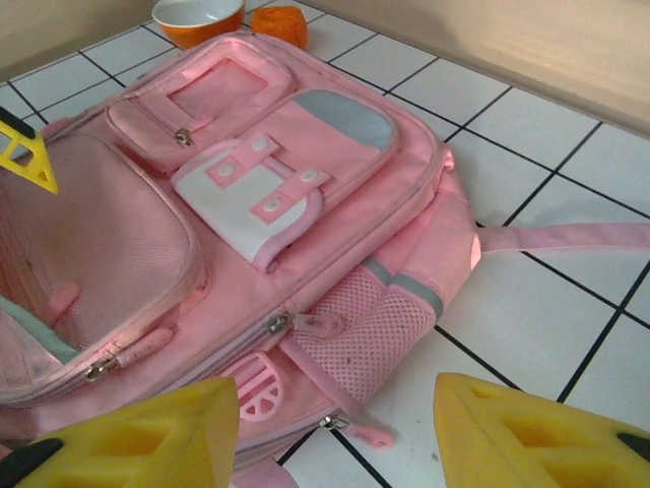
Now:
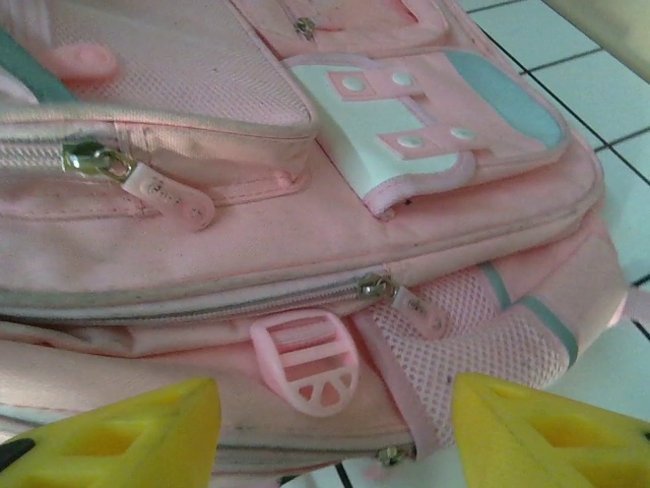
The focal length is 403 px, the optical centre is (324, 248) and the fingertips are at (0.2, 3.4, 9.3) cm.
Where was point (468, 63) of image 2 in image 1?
[314, 99]
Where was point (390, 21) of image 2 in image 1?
[247, 93]
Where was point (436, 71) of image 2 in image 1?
[289, 120]
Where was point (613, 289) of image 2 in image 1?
[463, 238]
